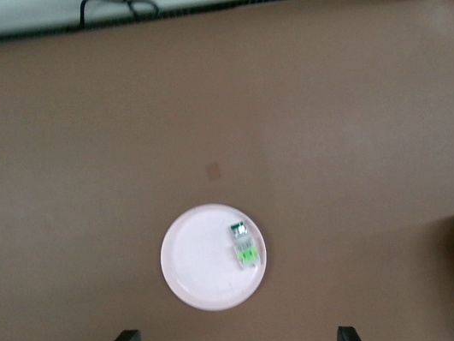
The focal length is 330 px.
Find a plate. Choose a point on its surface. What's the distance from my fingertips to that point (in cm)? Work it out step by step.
Where the fingertips would meet: at (241, 334), depth ≈ 16.4 cm
Plate: at (203, 273), depth ≈ 59.8 cm
Ahead = object depth − fingertip depth = 59.8 − 16.4 = 43.4 cm
Right of the fingertips ≈ -9.5 cm
Down from the fingertips ≈ 5.4 cm
Straight-line distance = √(ahead² + right² + down²) = √(43.4² + (-9.5)² + 5.4²) = 44.8 cm
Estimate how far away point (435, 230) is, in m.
0.631
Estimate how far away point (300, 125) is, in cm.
60.9
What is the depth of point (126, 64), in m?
0.584
